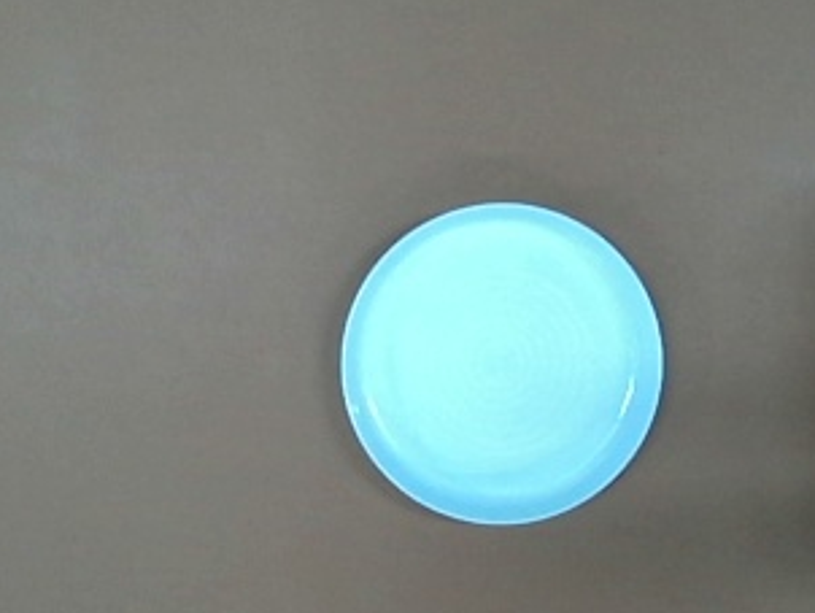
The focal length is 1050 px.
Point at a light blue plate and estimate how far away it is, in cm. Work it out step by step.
Location: (503, 336)
Edge pixels: (503, 203), (503, 522)
Size in the image = 522 - 203 = 319 px
Actual size: about 18.5 cm
Depth = focal length * actual size / size in the image = 1050 * 18.5 / 319 = 60.9 cm
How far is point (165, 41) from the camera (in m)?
0.611
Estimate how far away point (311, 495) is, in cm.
62.4
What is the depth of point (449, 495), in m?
0.615
